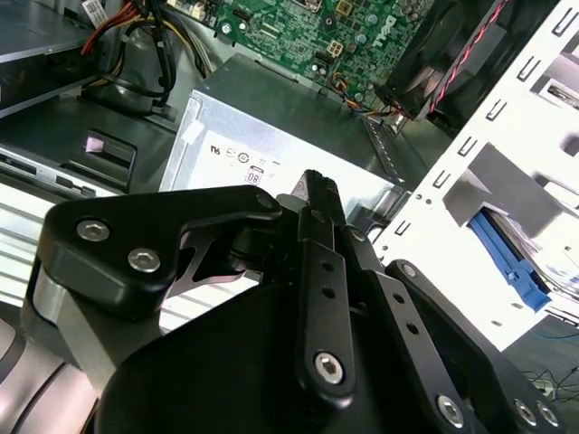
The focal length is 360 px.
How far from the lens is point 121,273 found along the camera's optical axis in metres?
0.07

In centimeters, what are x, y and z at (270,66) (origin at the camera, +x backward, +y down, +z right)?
(-32.3, -13.5, -1.6)

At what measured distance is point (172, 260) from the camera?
0.253ft

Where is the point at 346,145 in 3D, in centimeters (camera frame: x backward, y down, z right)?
(-24.2, -4.7, 3.9)

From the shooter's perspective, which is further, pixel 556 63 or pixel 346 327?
pixel 556 63

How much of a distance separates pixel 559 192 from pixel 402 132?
0.21 metres

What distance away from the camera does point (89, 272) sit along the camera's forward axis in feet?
0.23

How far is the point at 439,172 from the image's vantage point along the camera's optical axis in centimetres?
19.9

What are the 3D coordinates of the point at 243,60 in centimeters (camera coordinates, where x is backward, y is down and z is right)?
(-31.2, -13.6, -3.9)

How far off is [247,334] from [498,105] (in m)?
0.17

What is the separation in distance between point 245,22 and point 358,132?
13.5cm

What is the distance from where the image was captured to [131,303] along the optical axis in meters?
0.07

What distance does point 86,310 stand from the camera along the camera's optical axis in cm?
7.1

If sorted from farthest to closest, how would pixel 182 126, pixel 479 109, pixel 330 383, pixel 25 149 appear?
pixel 25 149 > pixel 182 126 > pixel 479 109 > pixel 330 383

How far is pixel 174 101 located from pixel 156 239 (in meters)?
0.30

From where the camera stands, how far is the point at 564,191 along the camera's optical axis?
376mm

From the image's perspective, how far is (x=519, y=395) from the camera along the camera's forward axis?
8.0 centimetres

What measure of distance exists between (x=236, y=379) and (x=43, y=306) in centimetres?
4.8

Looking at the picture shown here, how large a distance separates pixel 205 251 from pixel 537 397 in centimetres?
9.0

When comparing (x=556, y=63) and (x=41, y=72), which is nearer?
(x=41, y=72)

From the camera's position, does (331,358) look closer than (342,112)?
Yes

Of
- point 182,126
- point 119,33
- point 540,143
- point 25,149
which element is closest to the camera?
point 182,126

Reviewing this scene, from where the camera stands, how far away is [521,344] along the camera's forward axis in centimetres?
170.7
